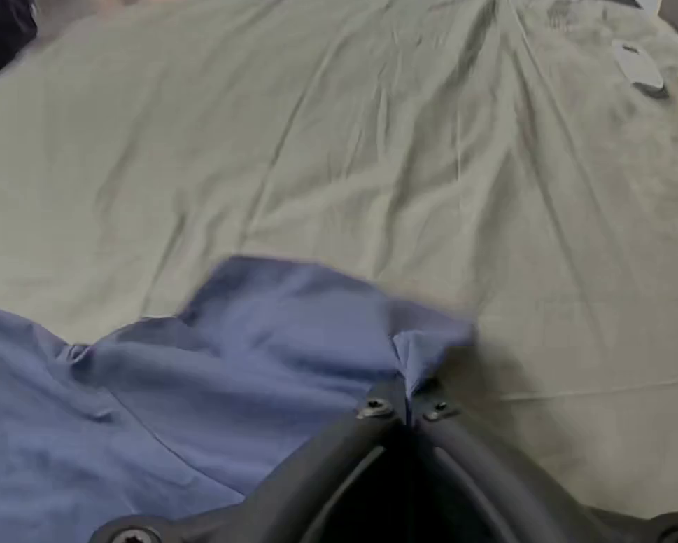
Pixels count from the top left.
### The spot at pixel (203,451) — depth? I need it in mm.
Somewhere near 188 mm.

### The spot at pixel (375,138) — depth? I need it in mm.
Somewhere near 326 mm.

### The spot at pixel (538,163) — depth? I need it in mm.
Somewhere near 287 mm.

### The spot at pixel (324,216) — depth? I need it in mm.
Somewhere near 281 mm.

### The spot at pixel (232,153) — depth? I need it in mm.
Somewhere near 336 mm.

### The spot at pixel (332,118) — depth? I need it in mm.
Somewhere near 349 mm.

